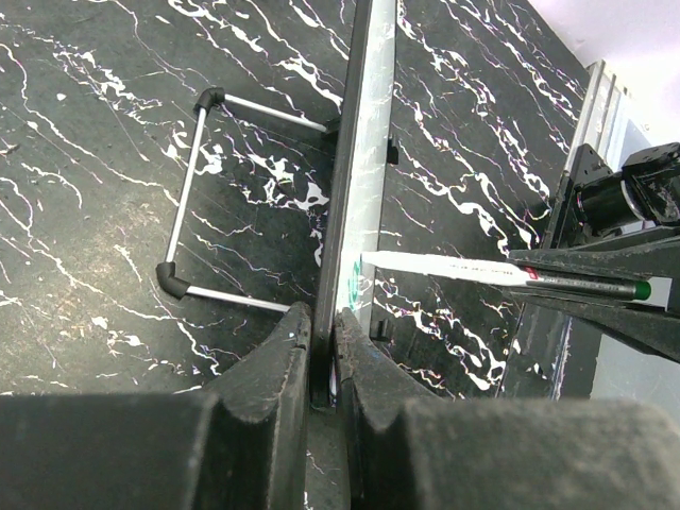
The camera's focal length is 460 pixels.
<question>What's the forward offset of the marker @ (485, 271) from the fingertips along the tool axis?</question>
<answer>4.5 cm</answer>
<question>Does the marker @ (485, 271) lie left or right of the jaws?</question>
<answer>right</answer>
